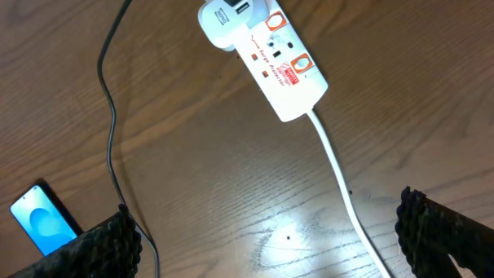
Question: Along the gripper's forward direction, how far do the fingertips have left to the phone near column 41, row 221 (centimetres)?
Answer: Approx. 22.2 centimetres

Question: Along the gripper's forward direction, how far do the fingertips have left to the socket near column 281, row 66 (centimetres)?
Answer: Approx. 22.0 centimetres

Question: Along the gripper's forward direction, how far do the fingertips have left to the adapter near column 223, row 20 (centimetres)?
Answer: Approx. 20.8 centimetres

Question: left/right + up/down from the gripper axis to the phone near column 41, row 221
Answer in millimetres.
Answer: Left 322 millimetres; down 212 millimetres

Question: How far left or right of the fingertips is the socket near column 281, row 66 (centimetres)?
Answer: Right 2.4 centimetres

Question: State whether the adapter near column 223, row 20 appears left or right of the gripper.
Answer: Left

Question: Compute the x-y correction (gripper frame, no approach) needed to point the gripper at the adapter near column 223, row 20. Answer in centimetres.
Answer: Left 3.5 centimetres; up 6.1 centimetres

